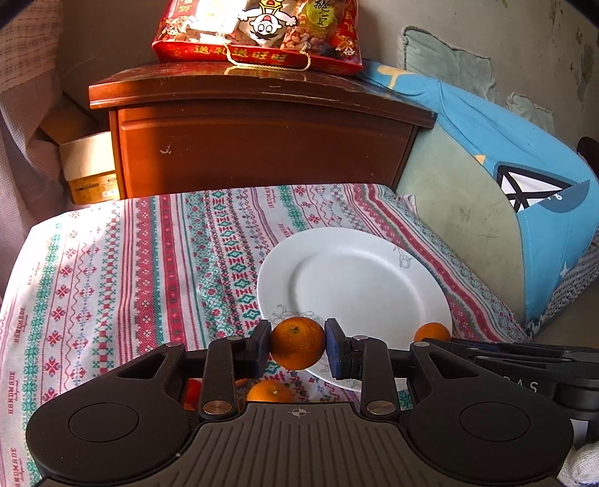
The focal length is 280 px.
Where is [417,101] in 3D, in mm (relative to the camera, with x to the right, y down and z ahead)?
(203, -271, 398)

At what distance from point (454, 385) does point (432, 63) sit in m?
0.713

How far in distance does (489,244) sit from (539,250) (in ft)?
0.262

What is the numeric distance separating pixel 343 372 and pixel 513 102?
1.083 metres

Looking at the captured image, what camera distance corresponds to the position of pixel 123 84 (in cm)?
21.0

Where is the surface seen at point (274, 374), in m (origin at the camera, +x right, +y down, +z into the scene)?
(-0.020, 0.090, 0.203)

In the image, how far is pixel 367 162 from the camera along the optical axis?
1.350 feet

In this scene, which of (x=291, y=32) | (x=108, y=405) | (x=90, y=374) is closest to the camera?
(x=108, y=405)

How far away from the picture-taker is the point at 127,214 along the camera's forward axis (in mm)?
284

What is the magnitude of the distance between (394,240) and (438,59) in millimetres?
531

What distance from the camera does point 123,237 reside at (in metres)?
0.269

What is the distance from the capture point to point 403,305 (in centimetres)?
27.5

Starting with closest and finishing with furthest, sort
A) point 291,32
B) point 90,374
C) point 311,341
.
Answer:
point 311,341, point 90,374, point 291,32

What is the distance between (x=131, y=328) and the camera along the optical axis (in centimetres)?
19.9

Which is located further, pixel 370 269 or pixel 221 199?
pixel 221 199

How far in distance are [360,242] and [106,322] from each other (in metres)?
0.282

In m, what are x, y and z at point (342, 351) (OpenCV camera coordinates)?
(0.016, 0.036, 0.104)

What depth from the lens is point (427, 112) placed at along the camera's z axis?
359 millimetres

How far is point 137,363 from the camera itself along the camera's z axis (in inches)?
2.96

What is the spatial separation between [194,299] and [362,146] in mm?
316

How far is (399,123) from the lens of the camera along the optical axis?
0.374 meters

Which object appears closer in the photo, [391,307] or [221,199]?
[391,307]

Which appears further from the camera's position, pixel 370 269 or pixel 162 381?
pixel 370 269
